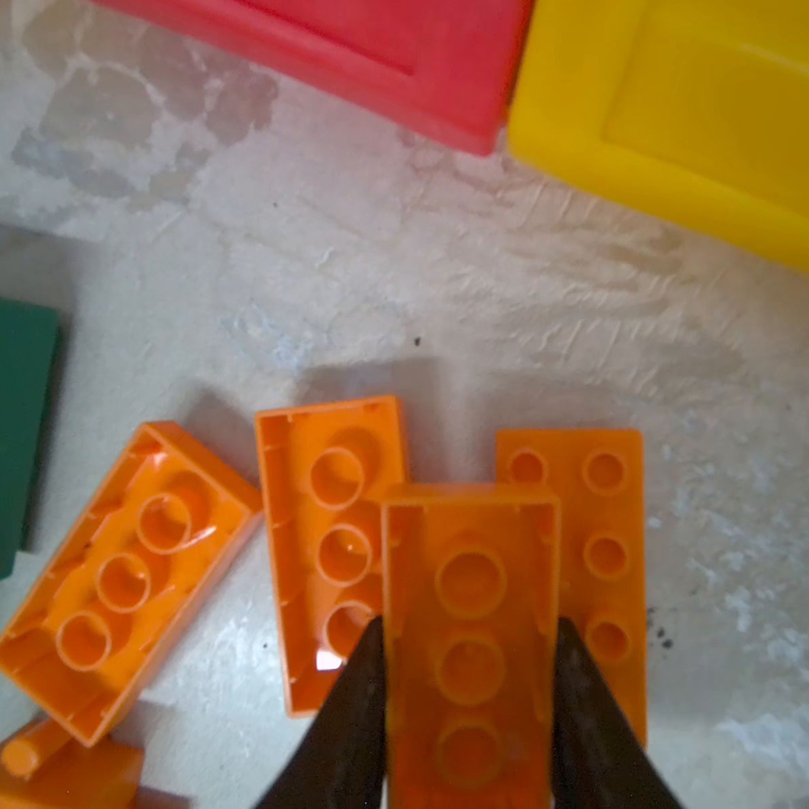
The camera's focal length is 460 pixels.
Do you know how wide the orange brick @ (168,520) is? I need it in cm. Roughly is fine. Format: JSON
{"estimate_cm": 3}
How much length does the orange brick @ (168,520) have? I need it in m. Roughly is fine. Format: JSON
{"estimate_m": 0.07}
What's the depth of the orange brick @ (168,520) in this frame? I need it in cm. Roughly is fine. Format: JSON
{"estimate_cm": 11}
